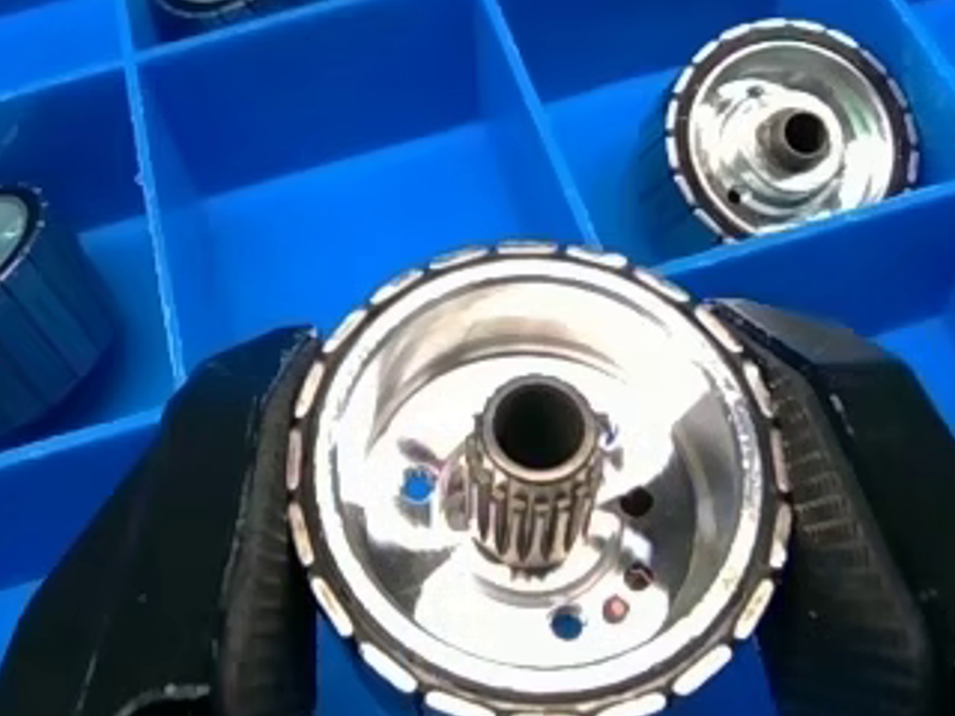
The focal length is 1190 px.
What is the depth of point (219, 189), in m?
0.189
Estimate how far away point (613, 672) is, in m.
0.083
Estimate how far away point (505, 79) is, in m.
0.165
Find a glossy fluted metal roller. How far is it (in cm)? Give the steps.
Position in the image: (541, 514)
Opposite edges: (380, 294), (695, 691)
Apparent span = √((695 − 380)² + (691 − 294)²) = 507 px
True span ≈ 3.8 cm
Depth = focal length × true span / apparent span = 1190 × 3.8 / 507 = 8.9 cm
